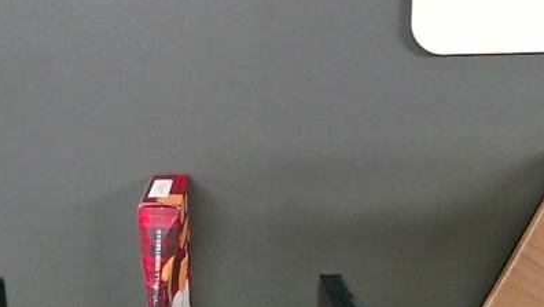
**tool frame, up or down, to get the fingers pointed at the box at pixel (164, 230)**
Down.

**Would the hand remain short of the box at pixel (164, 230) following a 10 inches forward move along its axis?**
Yep.

